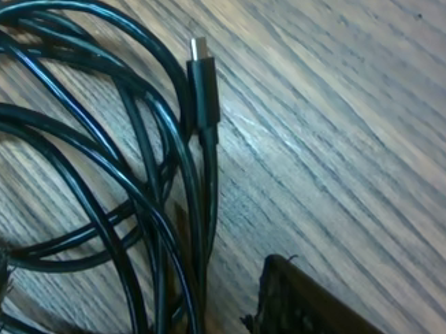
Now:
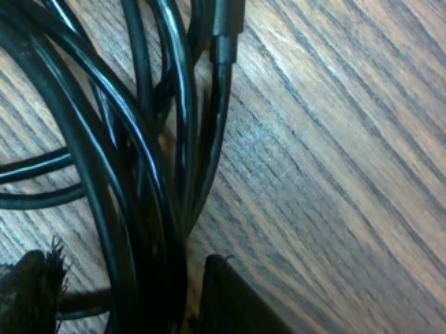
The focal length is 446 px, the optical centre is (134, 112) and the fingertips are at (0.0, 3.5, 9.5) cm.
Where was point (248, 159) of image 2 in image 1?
[230, 214]
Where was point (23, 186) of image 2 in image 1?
[71, 253]
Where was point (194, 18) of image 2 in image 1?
[182, 113]
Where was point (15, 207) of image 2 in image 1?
[66, 270]
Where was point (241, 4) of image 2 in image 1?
[216, 101]
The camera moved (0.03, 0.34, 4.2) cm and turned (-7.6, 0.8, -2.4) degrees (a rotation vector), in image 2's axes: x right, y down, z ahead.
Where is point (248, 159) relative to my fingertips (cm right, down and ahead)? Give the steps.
In image 1: (230, 214)
Lens distortion: small
Without the rotation = (230, 214) rotated by (7.6, -0.8, 2.4) degrees = (218, 157)
Parallax in x = 218 − 248 = -30 px
Pixels from centre = 218 − 134 = 84 px
Depth = (focal length × move right − pixels from centre × move ahead) / parallax = (446 × 0.03 − 84 × 4.2) / (-30) = (13.38 − 352.8) / (-30) = -339.42 / (-30) = 11.3 cm
Right of the camera = (x − centre x) × depth / focal length = (248 − 134) × 11.3 / 446 = 2.9 cm
Down from the camera = (y − centre y) × depth / focal length = (159 − 112) × 11.3 / 446 = 1.2 cm
Offset = (right, down, depth) − fingertips = (2.9, 1.2, 11.3) − (0.0, 3.5, 9.5) = (2.9, -2.3, 1.8) cm
Between the fingers? no
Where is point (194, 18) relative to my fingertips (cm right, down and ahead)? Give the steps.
In image 1: (182, 113)
Lens distortion: small
Without the rotation = (182, 113) rotated by (7.6, -0.8, 2.4) degrees = (177, 55)
Parallax in y = 55 − 18 = 37 px
Pixels from centre = 55 − 112 = -57 px
Depth = (focal length × move down − pixels from centre × move ahead) / parallax = (446 × 0.34 − (-57) × 4.2) / 37 = (151.64 − (-239.4)) / 37 = 391.04 / 37 = 10.6 cm
Right of the camera = (x − centre x) × depth / focal length = (194 − 134) × 10.6 / 446 = 1.4 cm
Down from the camera = (y − centre y) × depth / focal length = (18 − 112) × 10.6 / 446 = -2.2 cm
Offset = (right, down, depth) − fingertips = (1.4, -2.2, 10.6) − (0.0, 3.5, 9.5) = (1.4, -5.7, 1.1) cm
Between the fingers? no
